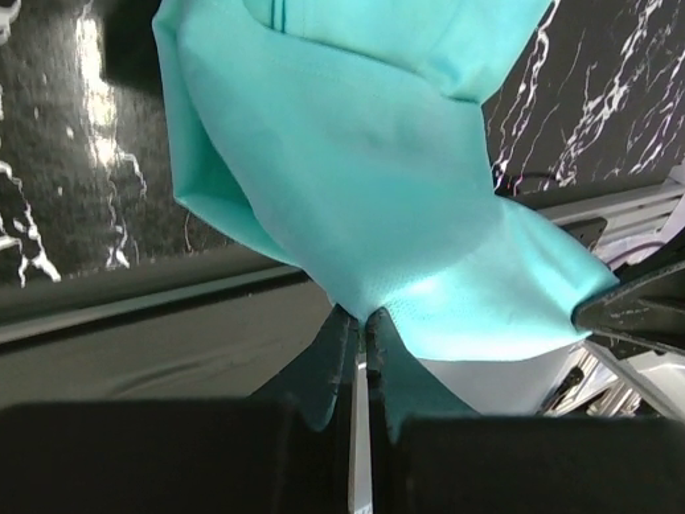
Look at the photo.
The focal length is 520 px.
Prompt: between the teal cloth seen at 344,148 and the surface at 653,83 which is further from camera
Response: The surface at 653,83 is further away.

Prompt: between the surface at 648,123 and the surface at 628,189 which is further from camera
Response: The surface at 628,189 is further away.

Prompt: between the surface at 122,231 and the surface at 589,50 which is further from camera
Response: The surface at 589,50 is further away.

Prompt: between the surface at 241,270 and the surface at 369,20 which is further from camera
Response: The surface at 241,270 is further away.

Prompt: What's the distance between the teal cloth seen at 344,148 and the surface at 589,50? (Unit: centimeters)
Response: Estimated: 28.3 cm.

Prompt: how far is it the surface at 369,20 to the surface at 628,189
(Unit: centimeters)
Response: approx 49.3 cm

